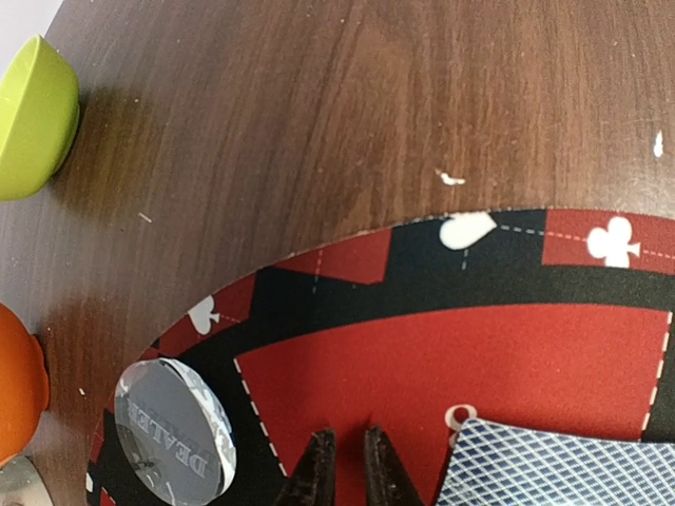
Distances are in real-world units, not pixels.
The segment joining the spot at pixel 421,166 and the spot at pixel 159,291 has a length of 10.9 centimetres.
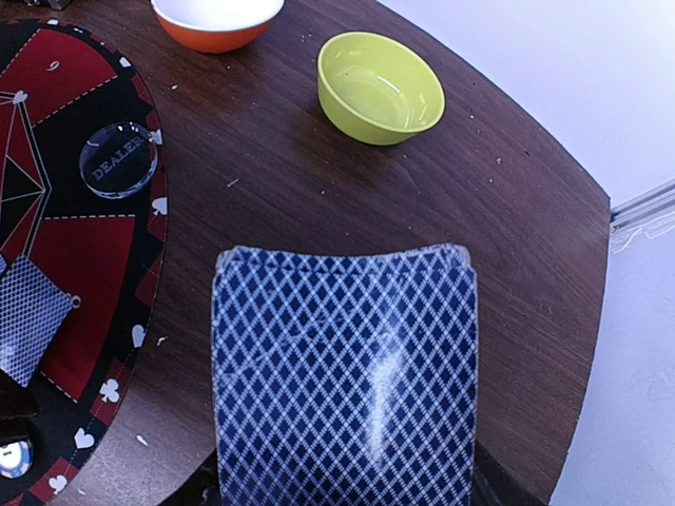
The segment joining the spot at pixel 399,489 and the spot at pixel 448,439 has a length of 1.5 centimetres.
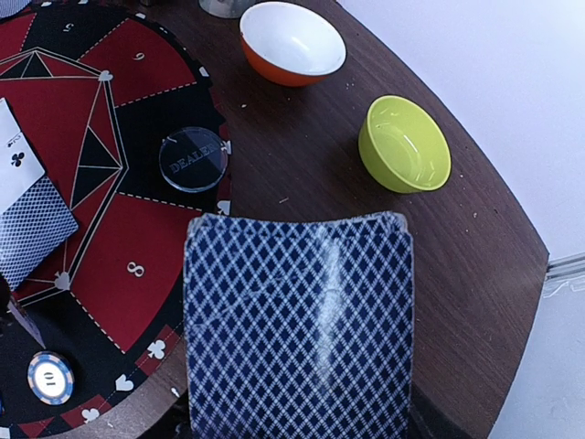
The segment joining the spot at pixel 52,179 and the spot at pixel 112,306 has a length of 12.3 centimetres.
